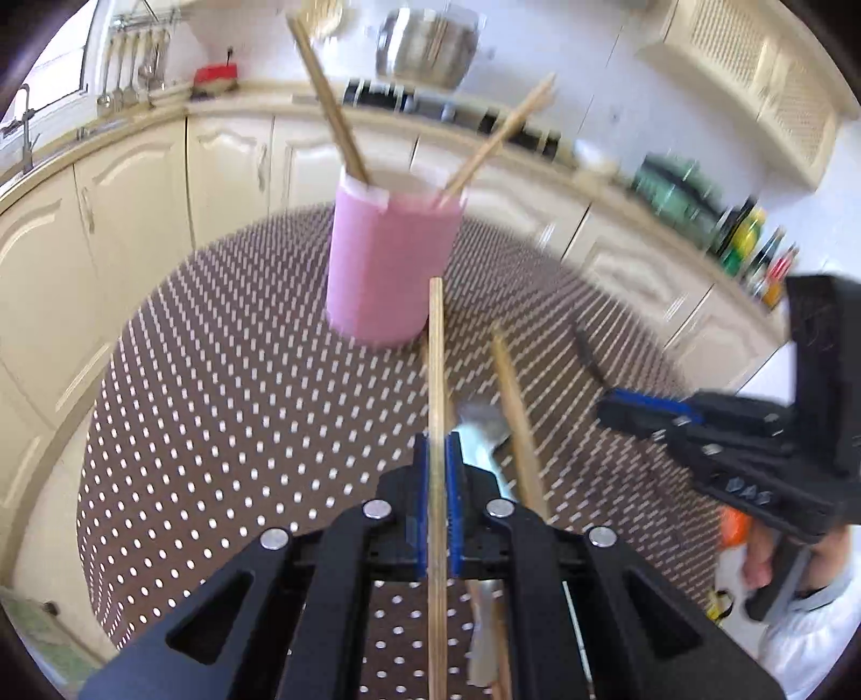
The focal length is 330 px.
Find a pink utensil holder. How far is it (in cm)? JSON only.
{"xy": [393, 239], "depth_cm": 15.5}
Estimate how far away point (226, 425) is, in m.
0.155
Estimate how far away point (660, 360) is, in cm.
32.1
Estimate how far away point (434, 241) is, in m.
0.163
